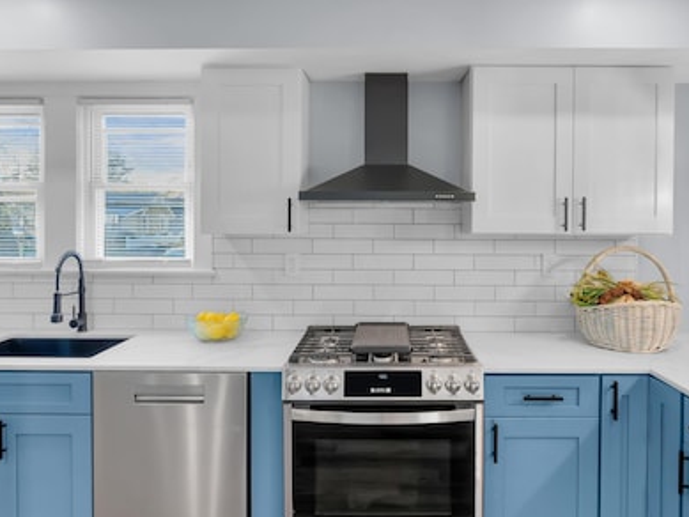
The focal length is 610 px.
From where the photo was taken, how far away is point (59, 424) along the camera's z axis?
8.52ft

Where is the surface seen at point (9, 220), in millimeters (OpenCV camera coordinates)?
(-1768, -209, 3345)

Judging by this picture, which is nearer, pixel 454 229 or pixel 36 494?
pixel 36 494

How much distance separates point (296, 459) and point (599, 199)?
5.67ft

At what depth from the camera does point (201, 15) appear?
2495mm

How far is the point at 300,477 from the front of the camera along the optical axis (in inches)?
96.6

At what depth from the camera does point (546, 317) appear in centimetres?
311

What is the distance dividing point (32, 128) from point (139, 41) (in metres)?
1.12

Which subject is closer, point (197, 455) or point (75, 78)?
point (197, 455)

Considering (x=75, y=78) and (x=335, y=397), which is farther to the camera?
(x=75, y=78)

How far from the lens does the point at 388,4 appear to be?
2.42m

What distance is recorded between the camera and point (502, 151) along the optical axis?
2.73 metres

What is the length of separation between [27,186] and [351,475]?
7.40ft

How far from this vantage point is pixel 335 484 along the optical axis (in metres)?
2.45

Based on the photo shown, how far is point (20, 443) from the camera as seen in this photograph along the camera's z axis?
262cm

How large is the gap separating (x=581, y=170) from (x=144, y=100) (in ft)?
7.25

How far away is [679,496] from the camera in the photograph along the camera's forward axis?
2.23 m

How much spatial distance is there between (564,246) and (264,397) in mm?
1664

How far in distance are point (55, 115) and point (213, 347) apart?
4.93 feet

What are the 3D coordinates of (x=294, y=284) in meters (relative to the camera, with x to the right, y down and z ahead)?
(-0.25, 0.13, 3.19)

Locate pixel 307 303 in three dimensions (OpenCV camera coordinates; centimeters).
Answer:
(-19, 23, 320)
